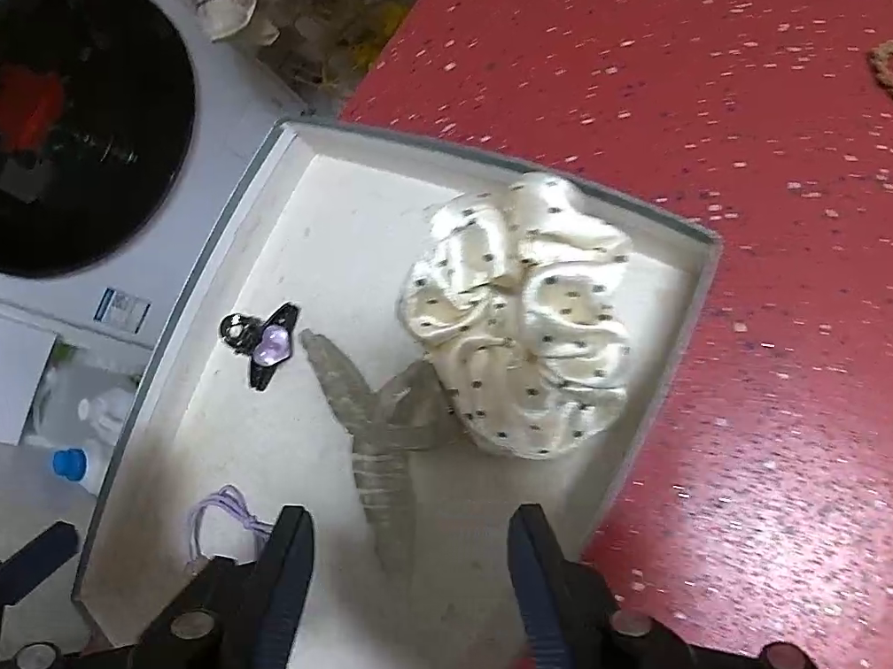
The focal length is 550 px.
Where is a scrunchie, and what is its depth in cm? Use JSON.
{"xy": [528, 365], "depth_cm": 18.2}
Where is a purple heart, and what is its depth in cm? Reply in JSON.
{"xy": [272, 349], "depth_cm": 24.0}
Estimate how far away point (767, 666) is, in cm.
6.2
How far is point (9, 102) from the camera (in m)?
0.55
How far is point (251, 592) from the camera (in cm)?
8.7
